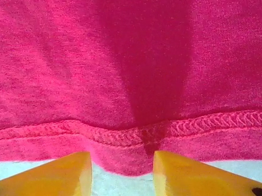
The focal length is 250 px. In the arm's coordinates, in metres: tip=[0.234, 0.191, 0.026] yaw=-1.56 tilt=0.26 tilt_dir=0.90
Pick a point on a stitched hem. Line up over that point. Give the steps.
Stitched hem: pixel (107, 135)
Where the gripper would land: (126, 146)
Offset right in the image ≈ -0.008 m
Offset up in the image ≈ 0.004 m
Image right, in the arm's axes = (cos(yaw), sin(yaw)) = (cos(-1.56), sin(-1.56)) = (0.011, -1.000)
Image up, in the arm's axes = (-sin(yaw), cos(yaw)) = (1.000, 0.011)
Move = offset right × image right + offset up × image up = -0.008 × (0.011, -1.000) + 0.004 × (1.000, 0.011) = (0.004, 0.008) m
Goal = tip + move = (0.234, 0.191) + (0.004, 0.008) = (0.238, 0.199) m
Distance to move = √(0.004² + 0.008²) = 0.009 m
Lined up before moving (within 0.02 m)? 0.009 < 0.02, so yes
